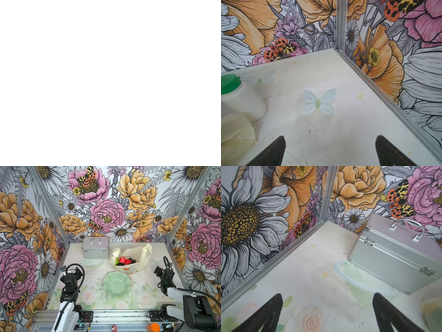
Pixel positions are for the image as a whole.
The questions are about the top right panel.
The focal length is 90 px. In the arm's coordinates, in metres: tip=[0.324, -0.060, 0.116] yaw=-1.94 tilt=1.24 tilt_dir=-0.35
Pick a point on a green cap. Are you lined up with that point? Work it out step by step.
Green cap: at (226, 84)
Spot straight below the gripper: (332, 161)
Offset right in the image ≈ -0.189 m
Offset up in the image ≈ 0.095 m
Image right, in the arm's axes = (cos(yaw), sin(yaw)) = (cos(-1.94), sin(-1.94)) = (-0.361, -0.933)
Image up, in the arm's axes = (-sin(yaw), cos(yaw)) = (0.933, -0.361)
Move = offset right * image right + offset up * image up = -0.189 * (-0.361, -0.933) + 0.095 * (0.933, -0.361) = (0.157, 0.142) m
Goal = tip + move = (0.324, -0.060) + (0.157, 0.142) = (0.481, 0.082) m
Distance to move = sqrt(0.157^2 + 0.142^2) = 0.212 m
Lined up (within 0.02 m)? 0.212 >= 0.02, so no
